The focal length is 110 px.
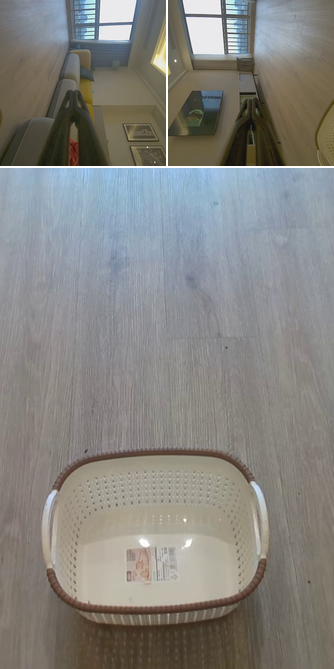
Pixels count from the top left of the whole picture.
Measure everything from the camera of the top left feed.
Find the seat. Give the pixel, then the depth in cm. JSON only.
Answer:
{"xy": [31, 136], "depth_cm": 68.7}

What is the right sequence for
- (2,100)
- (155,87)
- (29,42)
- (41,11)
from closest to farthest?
(2,100)
(29,42)
(41,11)
(155,87)

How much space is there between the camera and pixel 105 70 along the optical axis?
4.19 metres

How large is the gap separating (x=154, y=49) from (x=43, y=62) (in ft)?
11.36

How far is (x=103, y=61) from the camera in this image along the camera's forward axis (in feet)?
13.91

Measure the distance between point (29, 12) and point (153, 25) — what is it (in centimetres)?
390.2

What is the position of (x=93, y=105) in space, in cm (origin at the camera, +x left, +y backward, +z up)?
(-25.1, -278.0, -54.6)

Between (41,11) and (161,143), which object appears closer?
(41,11)

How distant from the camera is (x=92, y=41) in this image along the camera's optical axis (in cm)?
387.2

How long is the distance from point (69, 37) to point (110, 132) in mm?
3073

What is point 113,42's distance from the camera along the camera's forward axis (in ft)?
13.02

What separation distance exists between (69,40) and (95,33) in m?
1.09

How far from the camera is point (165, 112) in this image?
2.85m

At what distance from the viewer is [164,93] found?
3.06 meters

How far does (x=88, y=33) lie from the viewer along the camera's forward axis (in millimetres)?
4105

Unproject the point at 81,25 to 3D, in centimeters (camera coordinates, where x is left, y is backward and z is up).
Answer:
(4.6, -388.9, 201.7)

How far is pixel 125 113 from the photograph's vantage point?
3.12 metres

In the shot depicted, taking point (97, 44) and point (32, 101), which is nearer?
point (32, 101)
